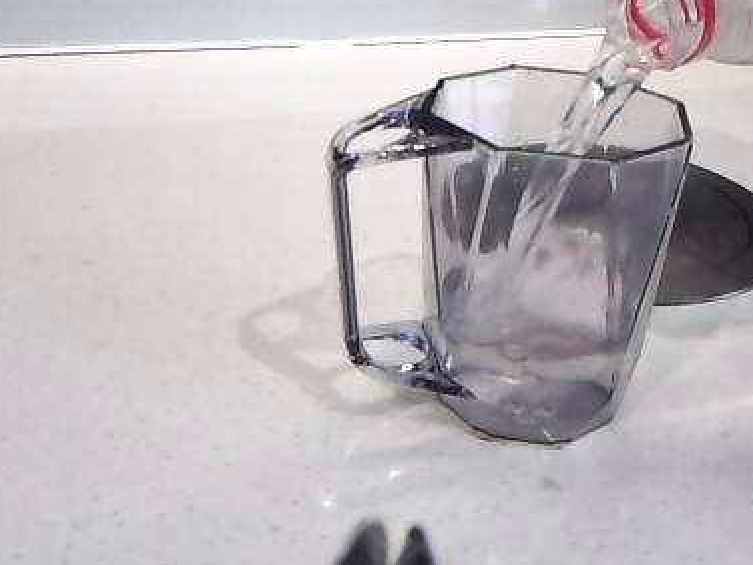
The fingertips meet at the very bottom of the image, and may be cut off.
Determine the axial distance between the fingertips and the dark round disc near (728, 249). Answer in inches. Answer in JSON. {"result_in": 11.4}
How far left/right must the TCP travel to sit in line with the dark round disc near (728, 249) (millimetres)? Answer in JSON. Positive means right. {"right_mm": 120}
